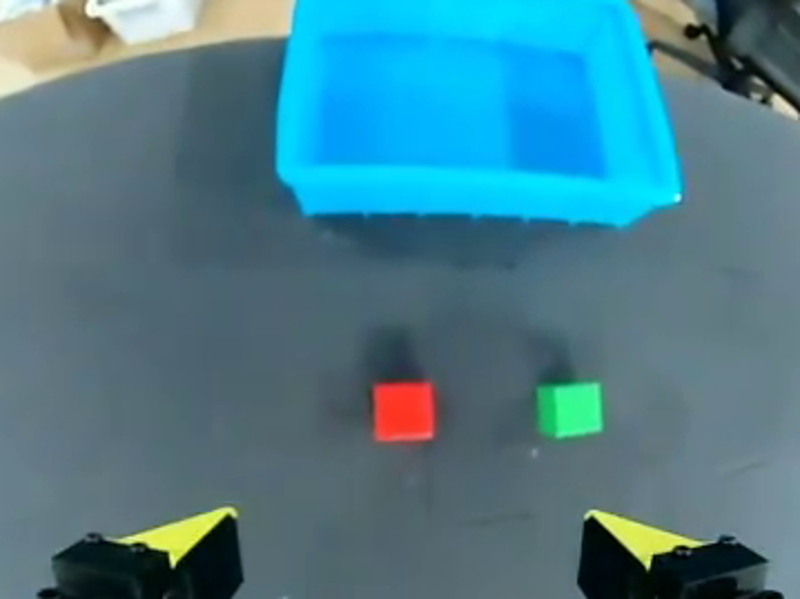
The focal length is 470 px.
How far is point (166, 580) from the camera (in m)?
0.071
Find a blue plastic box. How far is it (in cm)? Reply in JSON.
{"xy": [446, 87], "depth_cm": 29.8}
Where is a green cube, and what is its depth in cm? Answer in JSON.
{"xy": [571, 410], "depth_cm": 26.2}
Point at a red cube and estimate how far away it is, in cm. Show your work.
Location: (402, 401)
Edges: (373, 413), (433, 413)
Size in the image = 433 - 373 = 60 px
Physical size ≈ 3.3 cm
Distance = focal length * physical size / size in the image = 470 * 3.3 / 60 = 25.9 cm
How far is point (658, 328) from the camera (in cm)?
30.3
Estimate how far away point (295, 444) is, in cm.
27.2
